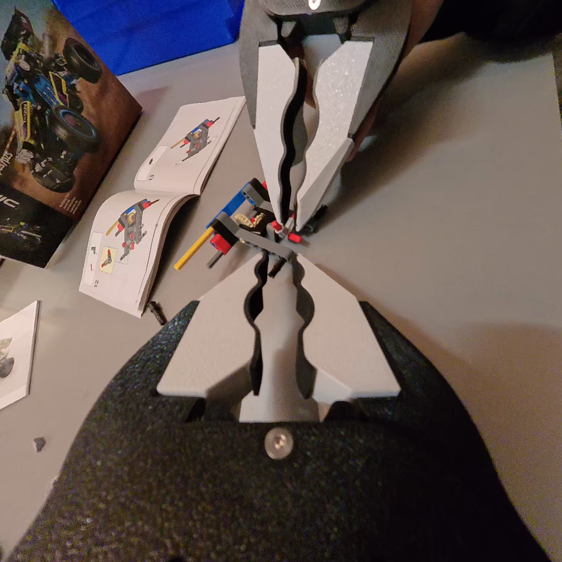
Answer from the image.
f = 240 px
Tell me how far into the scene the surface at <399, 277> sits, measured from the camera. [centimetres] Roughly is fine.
15 cm
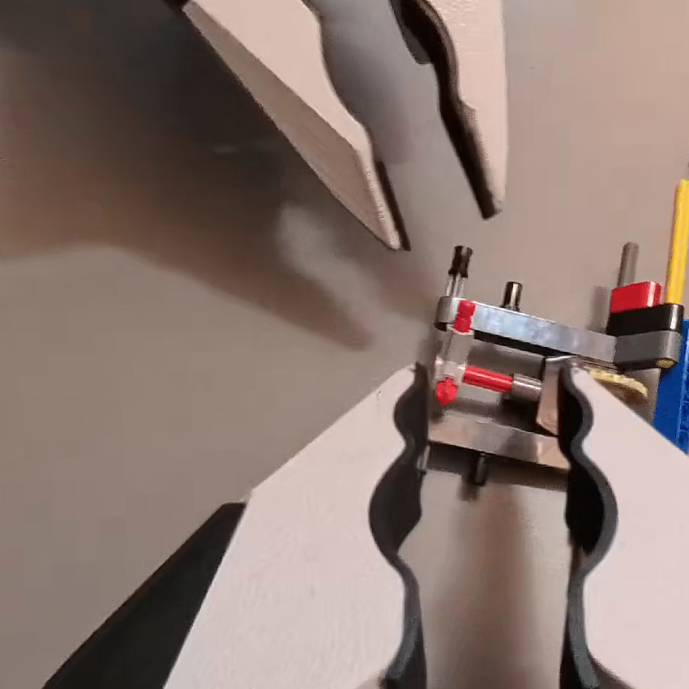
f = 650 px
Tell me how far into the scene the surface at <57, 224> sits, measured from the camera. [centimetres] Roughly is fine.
22 cm
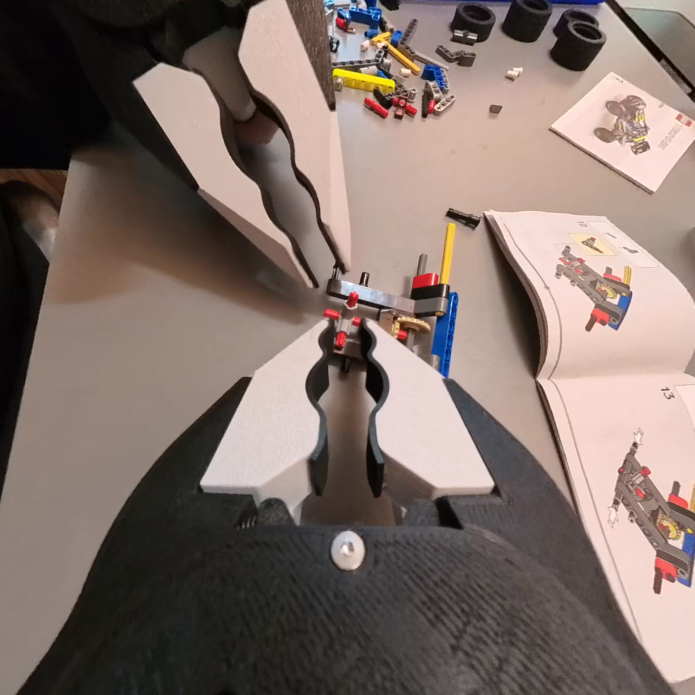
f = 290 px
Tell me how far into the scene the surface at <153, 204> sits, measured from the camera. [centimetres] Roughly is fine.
19 cm
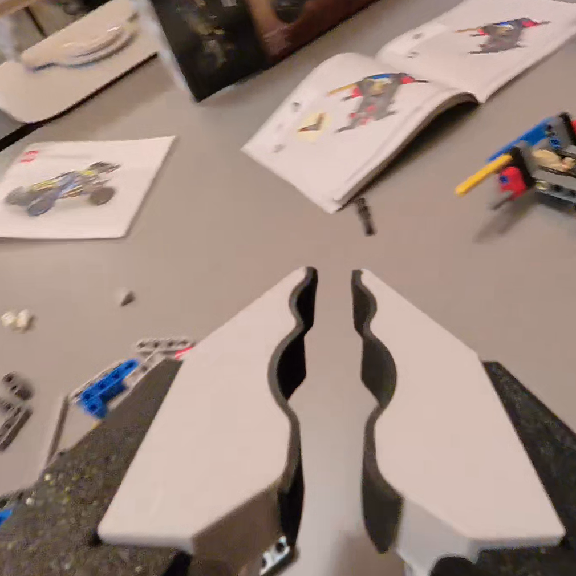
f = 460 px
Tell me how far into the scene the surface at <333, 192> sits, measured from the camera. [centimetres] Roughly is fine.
28 cm
